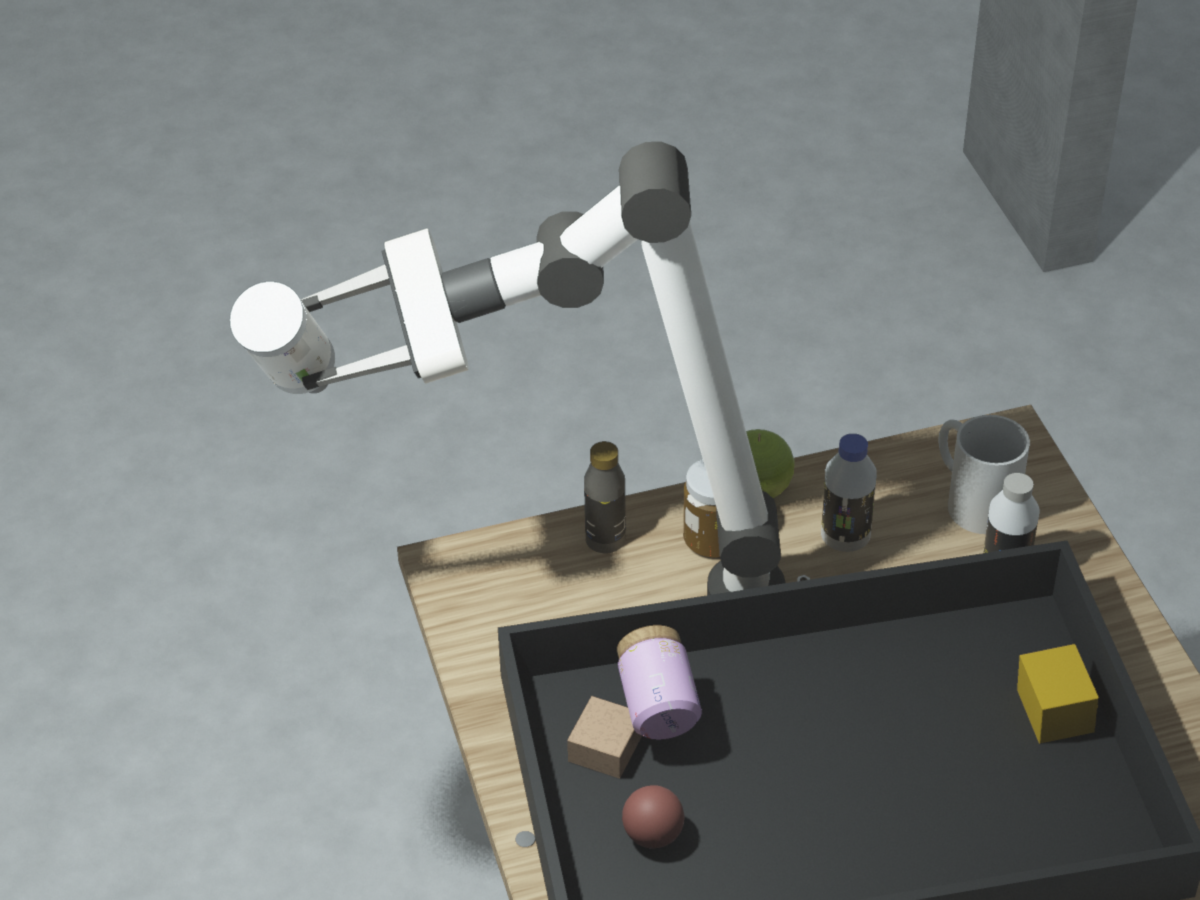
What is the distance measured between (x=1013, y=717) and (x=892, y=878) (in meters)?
0.239

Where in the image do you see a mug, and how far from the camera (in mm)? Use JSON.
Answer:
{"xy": [981, 465], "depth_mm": 2541}

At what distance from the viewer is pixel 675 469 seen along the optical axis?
3691 millimetres

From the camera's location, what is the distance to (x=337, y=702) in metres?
3.371

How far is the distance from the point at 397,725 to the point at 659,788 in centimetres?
109.6

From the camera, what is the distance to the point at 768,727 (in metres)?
2.420

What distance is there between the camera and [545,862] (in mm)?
2247

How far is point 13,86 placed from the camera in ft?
14.500

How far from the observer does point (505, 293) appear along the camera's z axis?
224.5 cm

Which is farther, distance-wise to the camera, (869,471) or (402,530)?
(402,530)

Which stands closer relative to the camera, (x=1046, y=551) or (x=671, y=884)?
(x=671, y=884)

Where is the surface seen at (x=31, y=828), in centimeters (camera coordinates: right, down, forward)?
(-76.2, 50.7, 322.3)

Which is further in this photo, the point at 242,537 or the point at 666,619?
the point at 242,537

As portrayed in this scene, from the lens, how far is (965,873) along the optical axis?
2291 mm

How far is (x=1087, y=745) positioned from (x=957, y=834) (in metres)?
0.177

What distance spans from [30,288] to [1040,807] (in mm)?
2251

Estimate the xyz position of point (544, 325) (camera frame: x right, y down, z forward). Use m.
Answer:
(-0.091, -0.203, 3.931)

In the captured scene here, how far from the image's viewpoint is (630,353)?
388.0 cm
